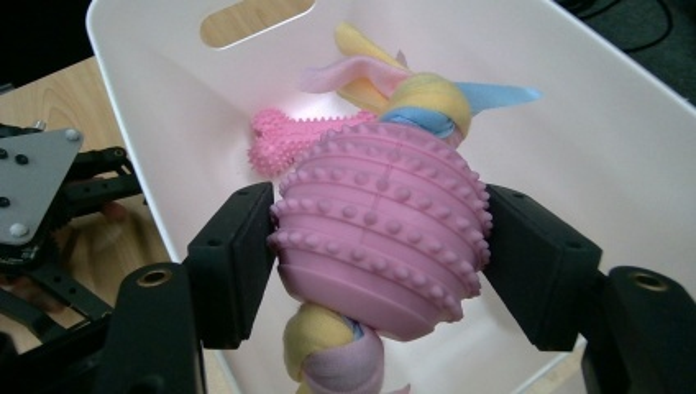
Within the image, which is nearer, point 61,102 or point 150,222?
point 150,222

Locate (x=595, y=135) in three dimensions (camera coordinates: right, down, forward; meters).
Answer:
(0.117, -0.029, 0.167)

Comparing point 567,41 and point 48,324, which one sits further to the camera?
point 48,324

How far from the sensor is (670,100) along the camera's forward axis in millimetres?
134

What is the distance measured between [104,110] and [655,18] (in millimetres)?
1717

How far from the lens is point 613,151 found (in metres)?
0.162

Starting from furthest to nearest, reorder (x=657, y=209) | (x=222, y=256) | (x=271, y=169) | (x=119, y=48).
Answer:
1. (x=271, y=169)
2. (x=119, y=48)
3. (x=657, y=209)
4. (x=222, y=256)

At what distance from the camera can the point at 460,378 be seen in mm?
207

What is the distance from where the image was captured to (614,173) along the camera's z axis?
16.5 cm

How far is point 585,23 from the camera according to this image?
127.3cm

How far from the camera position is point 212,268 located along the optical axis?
0.217 feet

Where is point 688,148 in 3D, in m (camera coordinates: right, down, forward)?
(0.130, -0.018, 0.135)

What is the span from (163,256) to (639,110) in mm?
297

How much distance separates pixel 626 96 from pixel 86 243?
0.350 meters

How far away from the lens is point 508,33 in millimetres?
182

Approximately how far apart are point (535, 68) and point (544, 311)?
0.150 meters

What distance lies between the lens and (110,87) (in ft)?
0.467
